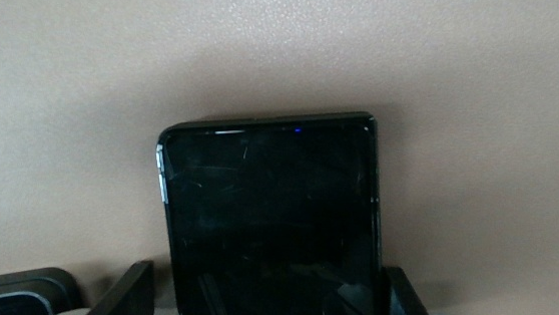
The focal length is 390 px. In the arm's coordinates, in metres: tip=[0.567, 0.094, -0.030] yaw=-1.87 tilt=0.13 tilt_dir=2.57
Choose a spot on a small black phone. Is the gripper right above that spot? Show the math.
Small black phone: at (270, 199)
Spot straight below the gripper: (268, 274)
Gap right in the image ≈ 0.006 m
Gap up in the image ≈ 0.048 m
Image right, in the arm's axes = (cos(yaw), sin(yaw)) = (cos(-1.87), sin(-1.87)) = (-0.295, -0.956)
Image up, in the arm's axes = (-sin(yaw), cos(yaw)) = (0.956, -0.295)
Move = gap right × image right + gap up × image up = 0.006 × (-0.295, -0.956) + 0.048 × (0.956, -0.295) = (0.044, -0.020) m
Goal = tip + move = (0.567, 0.094) + (0.044, -0.020) = (0.611, 0.074) m
Length of the move = √(0.044² + (-0.020)²) = 0.048 m
Lined up (within 0.02 m)? 0.048 ≥ 0.02, so no
